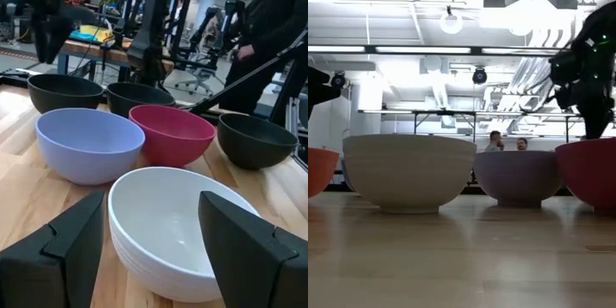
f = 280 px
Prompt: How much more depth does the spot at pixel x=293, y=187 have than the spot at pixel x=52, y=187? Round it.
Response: 17 cm.

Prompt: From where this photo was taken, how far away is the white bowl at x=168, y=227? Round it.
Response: It's roughly 33 cm from the lens.

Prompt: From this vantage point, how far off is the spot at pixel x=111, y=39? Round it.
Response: Estimated at 190 cm.

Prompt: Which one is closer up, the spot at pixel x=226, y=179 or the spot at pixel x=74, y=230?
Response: The nearer one is the spot at pixel x=74, y=230.

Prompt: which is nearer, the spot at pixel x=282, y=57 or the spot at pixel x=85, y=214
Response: the spot at pixel x=85, y=214

